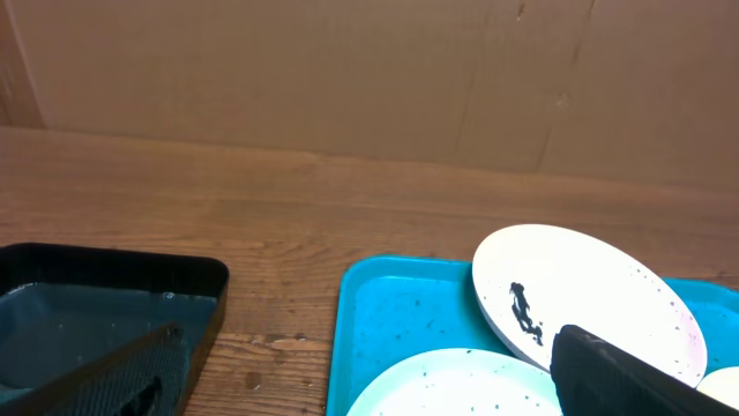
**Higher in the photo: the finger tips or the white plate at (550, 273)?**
The white plate at (550, 273)

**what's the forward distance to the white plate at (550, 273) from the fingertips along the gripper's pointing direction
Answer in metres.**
Roughly 0.231 metres

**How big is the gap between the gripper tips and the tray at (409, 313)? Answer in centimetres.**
Roughly 23.8 centimetres

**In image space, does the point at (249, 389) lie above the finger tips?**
No

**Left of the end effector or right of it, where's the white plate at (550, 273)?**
Right

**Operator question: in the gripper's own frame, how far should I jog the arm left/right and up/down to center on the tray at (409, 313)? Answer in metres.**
0.034 metres to the right and 0.151 metres down

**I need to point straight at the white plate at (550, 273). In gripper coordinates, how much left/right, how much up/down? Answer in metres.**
0.177 metres to the right and 0.146 metres down

